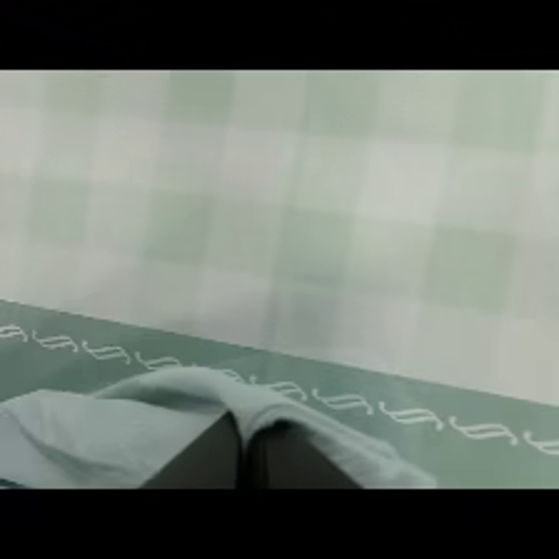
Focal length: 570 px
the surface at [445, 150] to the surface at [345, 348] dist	12 centimetres.
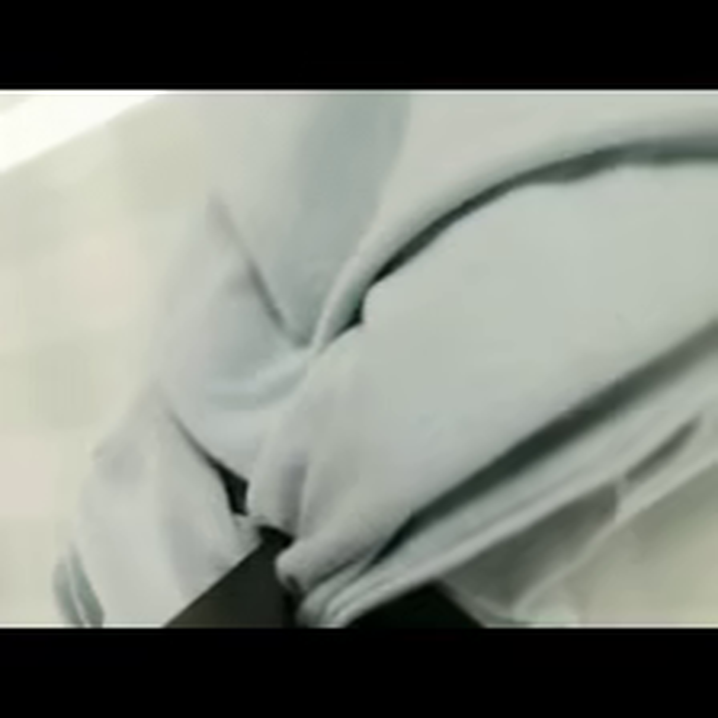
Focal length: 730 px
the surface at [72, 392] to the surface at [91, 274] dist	6 centimetres.
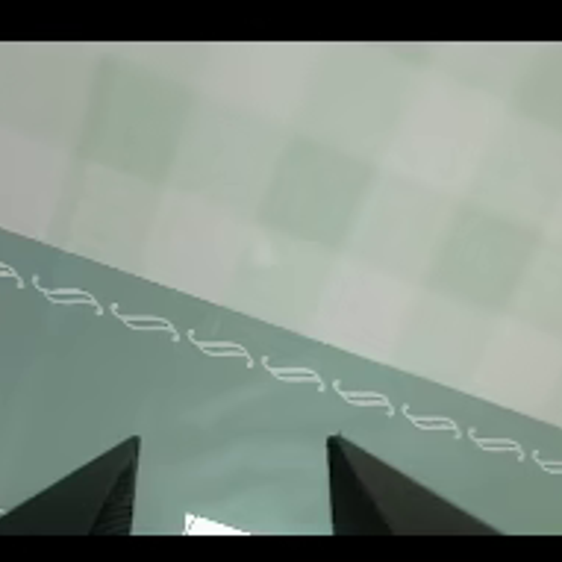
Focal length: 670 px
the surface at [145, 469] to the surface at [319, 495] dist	9 centimetres.
